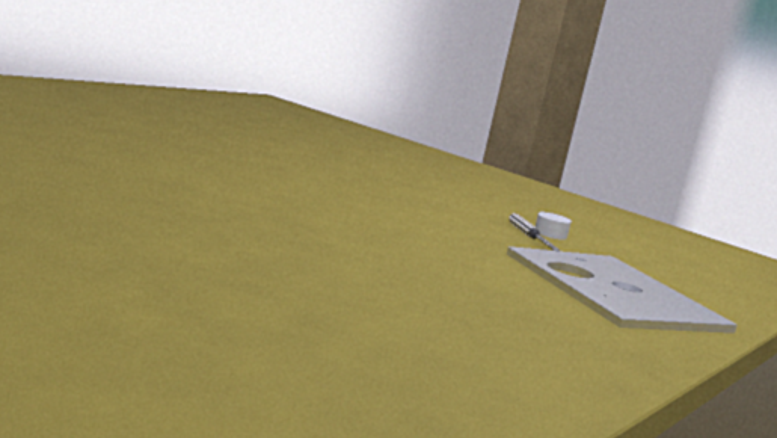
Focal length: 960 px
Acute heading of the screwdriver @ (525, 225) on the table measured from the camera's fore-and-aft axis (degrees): 17 deg
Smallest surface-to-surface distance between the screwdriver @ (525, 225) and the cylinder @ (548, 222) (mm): 14 mm
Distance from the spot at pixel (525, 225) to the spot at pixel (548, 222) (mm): 35 mm
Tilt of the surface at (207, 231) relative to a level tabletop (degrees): 0 deg
